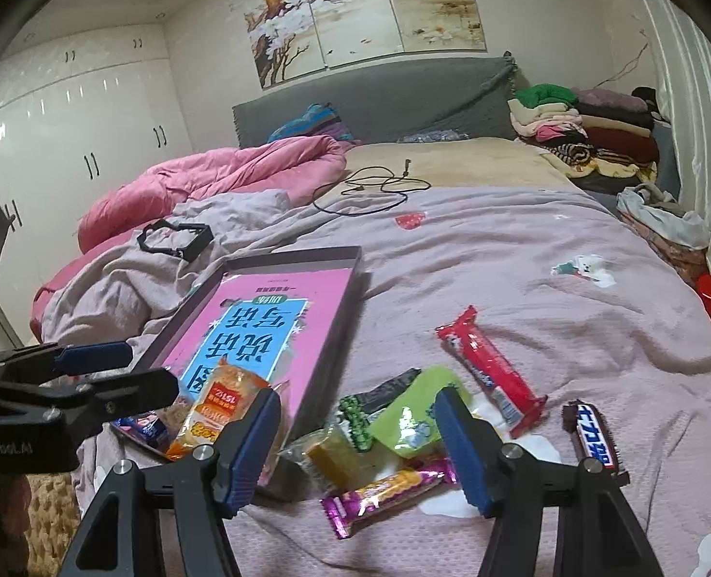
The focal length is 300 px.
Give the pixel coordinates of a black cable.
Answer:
[370,191]

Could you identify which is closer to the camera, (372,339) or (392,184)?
(372,339)

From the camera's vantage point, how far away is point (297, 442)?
16.2cm

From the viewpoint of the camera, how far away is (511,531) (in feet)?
0.133

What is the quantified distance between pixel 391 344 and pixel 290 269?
0.206 meters

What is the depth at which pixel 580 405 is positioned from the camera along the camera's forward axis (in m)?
0.155

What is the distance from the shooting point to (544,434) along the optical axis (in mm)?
160

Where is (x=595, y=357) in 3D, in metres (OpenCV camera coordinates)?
(0.209, 0.054, 0.189)

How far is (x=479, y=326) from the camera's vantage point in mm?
235

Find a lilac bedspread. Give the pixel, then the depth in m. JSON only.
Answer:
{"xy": [484, 276], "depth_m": 0.322}

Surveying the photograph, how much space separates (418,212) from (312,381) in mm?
404

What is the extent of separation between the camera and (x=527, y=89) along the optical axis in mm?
1262

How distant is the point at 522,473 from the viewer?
5.8 centimetres

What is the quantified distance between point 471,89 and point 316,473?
2.145 metres

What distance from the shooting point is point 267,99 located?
1.967 metres

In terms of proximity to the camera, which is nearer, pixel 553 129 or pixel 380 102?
pixel 553 129

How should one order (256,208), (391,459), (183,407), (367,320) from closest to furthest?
(391,459) < (183,407) < (367,320) < (256,208)

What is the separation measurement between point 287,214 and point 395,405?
53.0 cm

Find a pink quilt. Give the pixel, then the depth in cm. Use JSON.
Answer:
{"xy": [218, 180], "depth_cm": 90.2}

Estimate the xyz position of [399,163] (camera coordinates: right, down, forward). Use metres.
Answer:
(0.164, -0.481, 1.059)
